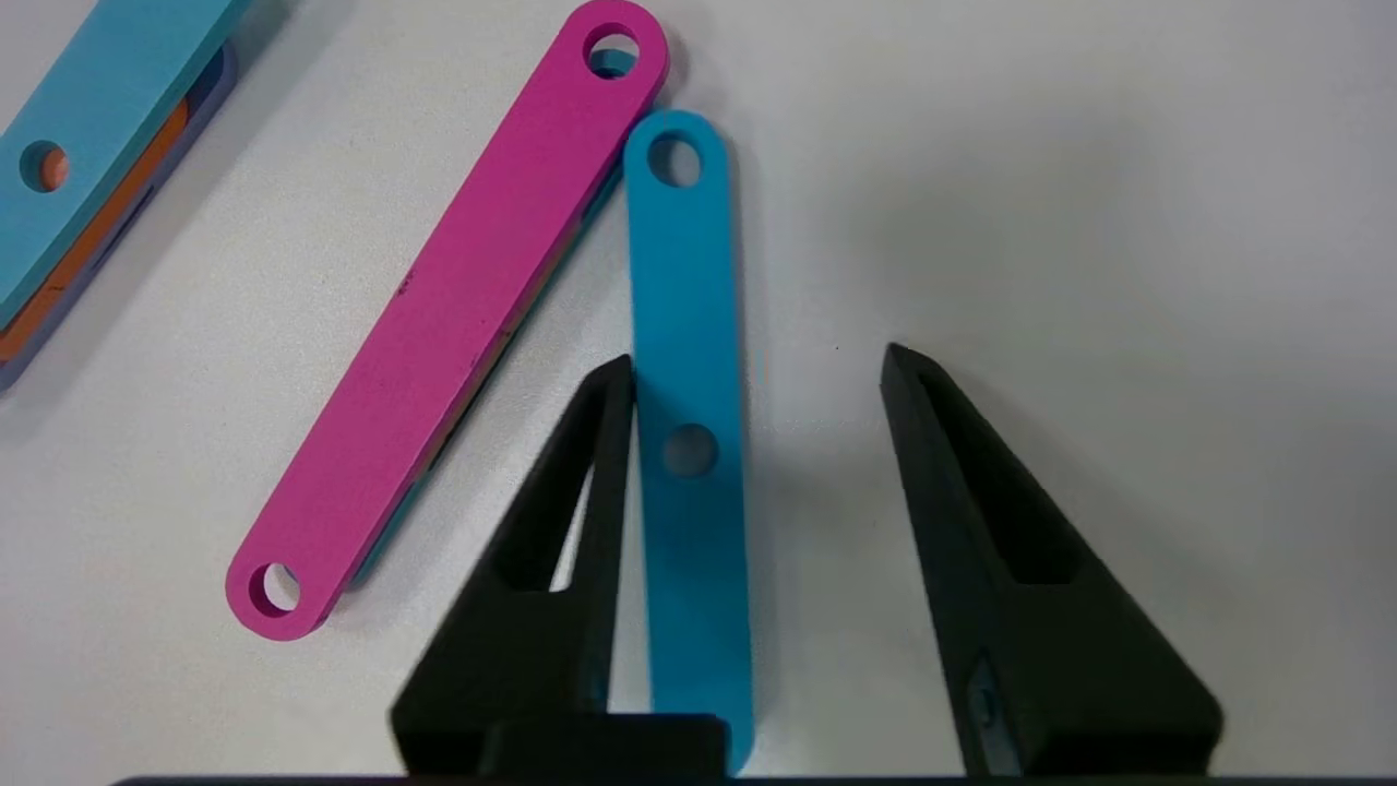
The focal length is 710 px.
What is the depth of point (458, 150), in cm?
13.4
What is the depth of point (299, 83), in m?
0.136
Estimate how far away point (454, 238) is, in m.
0.123
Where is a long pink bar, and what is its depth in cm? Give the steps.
Location: (439, 336)
Endpoints: (399, 289), (499, 352)
Size in the image = sqrt((499 - 399)^2 + (352 - 289)^2) = 118 px
Real size: about 2.0 cm
Distance = focal length * real size / size in the image = 710 * 2.0 / 118 = 12.0 cm
